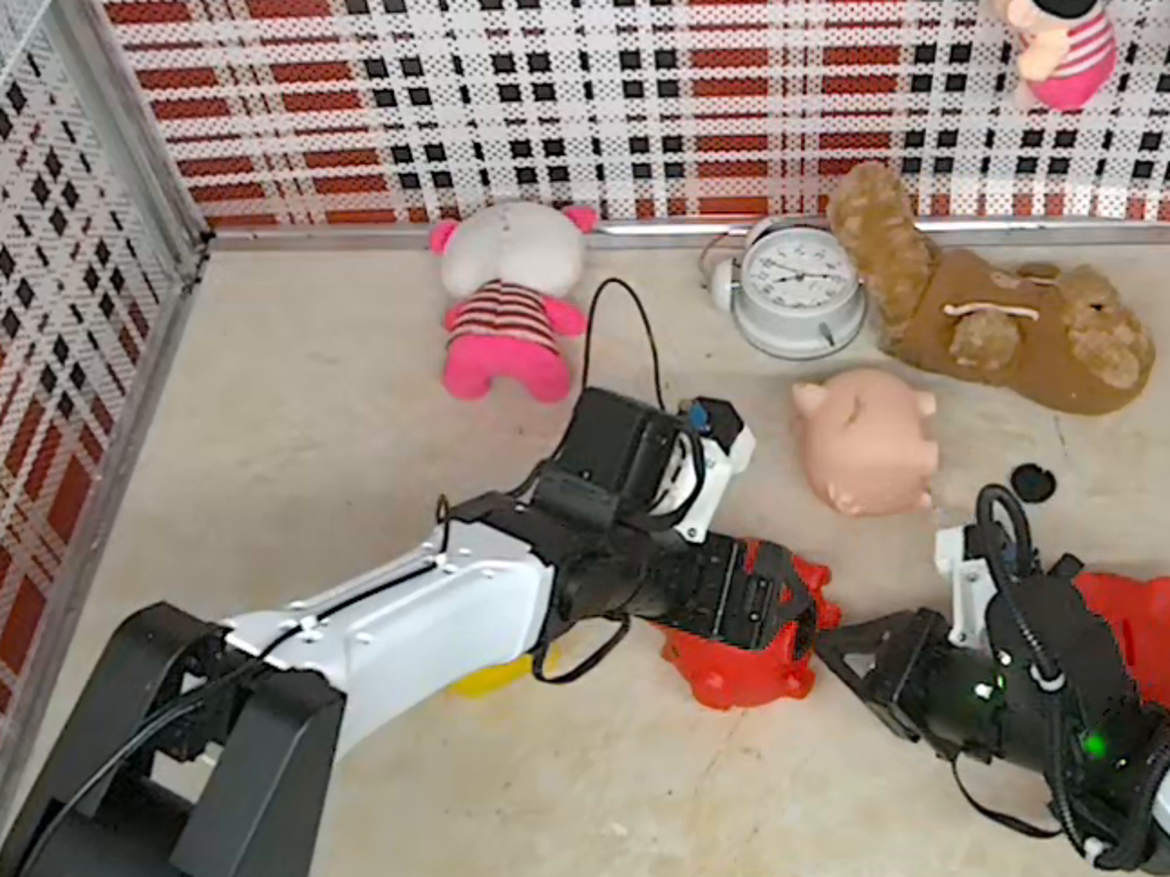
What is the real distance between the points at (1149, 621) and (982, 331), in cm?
25.1
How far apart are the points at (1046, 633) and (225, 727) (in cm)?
41.7
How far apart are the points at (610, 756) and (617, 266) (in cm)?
46.5
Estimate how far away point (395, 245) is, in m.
1.281
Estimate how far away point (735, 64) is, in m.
1.156
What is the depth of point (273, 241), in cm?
128.8
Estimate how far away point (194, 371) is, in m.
1.162
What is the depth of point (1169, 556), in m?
1.023
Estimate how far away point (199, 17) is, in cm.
109.6
